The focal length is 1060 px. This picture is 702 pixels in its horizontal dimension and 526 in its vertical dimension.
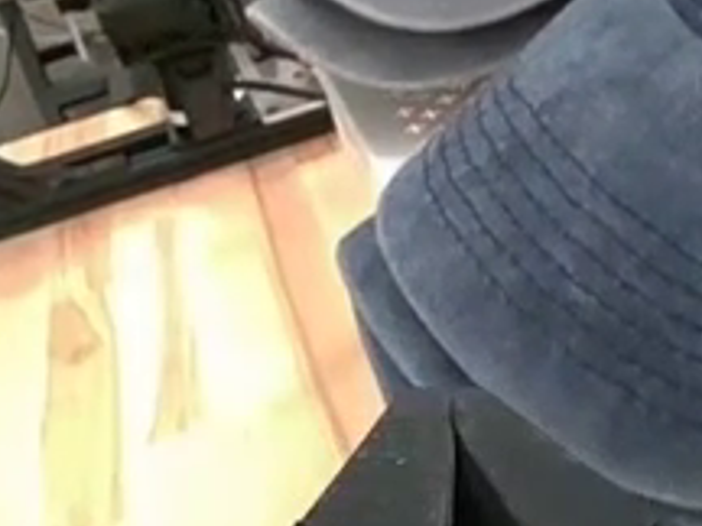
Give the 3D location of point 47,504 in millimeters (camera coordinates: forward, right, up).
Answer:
(500, -144, -115)

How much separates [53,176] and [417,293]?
2.010 feet

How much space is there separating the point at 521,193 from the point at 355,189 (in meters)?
0.492

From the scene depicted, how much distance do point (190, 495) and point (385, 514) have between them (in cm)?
42.1

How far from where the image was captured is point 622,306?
0.182m

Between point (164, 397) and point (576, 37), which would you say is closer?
point (576, 37)

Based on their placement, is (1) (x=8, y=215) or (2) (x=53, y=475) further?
(1) (x=8, y=215)

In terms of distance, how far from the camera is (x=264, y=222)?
2.246ft

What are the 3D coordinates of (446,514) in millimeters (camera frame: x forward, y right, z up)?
(79, 7, -19)

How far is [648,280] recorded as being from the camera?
0.596ft

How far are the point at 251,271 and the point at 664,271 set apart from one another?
1.539 feet

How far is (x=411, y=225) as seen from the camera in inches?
8.36

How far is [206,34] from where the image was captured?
2.365ft

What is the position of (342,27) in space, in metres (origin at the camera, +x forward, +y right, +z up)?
(0.338, -0.002, 0.075)

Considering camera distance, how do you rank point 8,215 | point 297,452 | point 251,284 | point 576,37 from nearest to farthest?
point 576,37, point 297,452, point 251,284, point 8,215

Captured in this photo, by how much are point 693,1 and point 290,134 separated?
1.939 ft

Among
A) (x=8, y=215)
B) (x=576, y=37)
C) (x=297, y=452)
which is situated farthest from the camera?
(x=8, y=215)

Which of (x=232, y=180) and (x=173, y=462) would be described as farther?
(x=232, y=180)

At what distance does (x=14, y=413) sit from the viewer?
1.880 ft

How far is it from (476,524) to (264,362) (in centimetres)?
47.0

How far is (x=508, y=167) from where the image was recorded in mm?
204

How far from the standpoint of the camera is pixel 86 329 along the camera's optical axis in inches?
24.64

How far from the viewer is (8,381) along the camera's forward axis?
59.9cm
